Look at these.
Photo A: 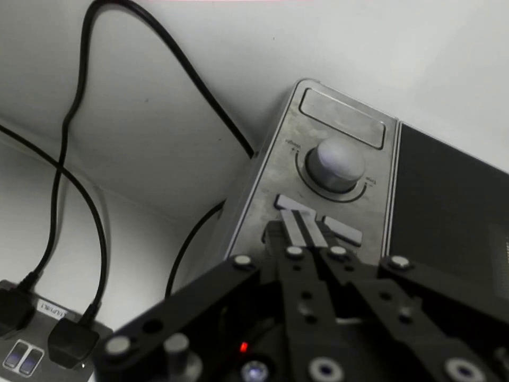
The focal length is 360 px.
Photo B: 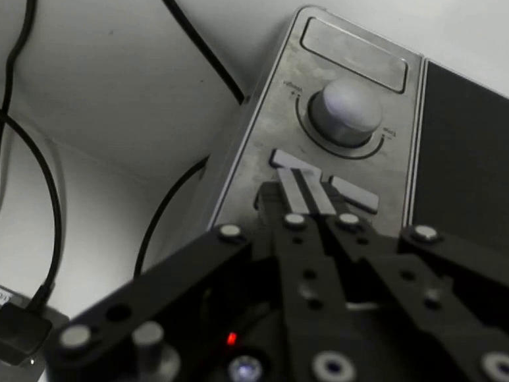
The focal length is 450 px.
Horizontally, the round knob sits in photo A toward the right.
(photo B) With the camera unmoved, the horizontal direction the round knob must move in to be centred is left.
